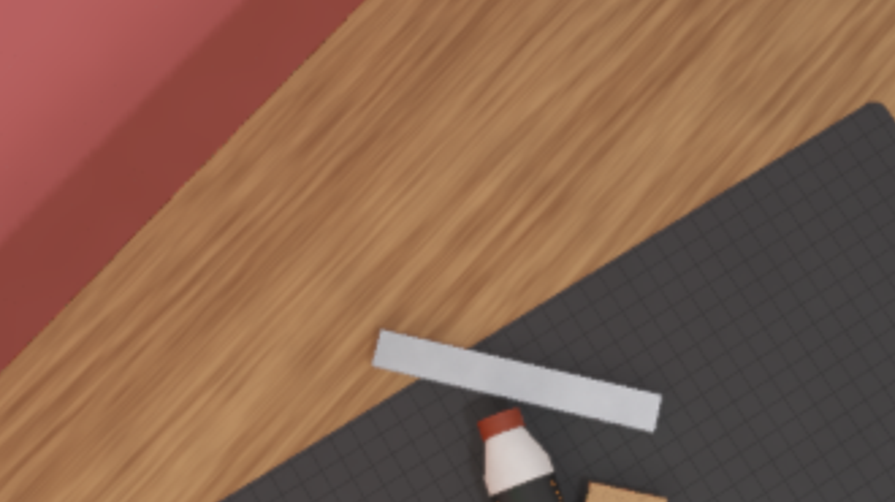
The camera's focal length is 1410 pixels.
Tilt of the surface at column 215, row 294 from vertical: 90 degrees
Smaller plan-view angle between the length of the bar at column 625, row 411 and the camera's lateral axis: 14 degrees
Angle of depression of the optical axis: 78 degrees
